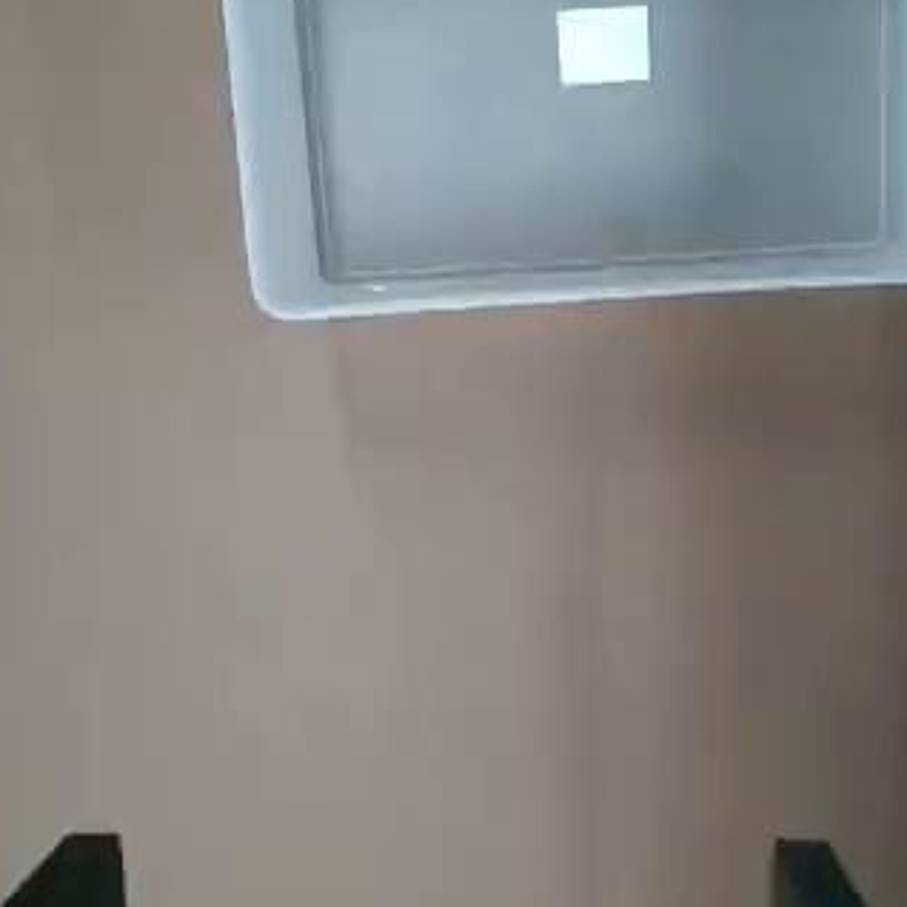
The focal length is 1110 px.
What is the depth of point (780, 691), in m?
0.616
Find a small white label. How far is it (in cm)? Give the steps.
Location: (603, 38)
Opposite edges: (561, 49), (649, 43)
Span in the image = sqrt((649 - 561)^2 + (49 - 43)^2) = 88 px
Real span ≈ 4.4 cm
Depth = focal length * real span / span in the image = 1110 * 4.4 / 88 = 55.5 cm
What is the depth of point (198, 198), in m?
0.570
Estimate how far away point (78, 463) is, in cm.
59.8
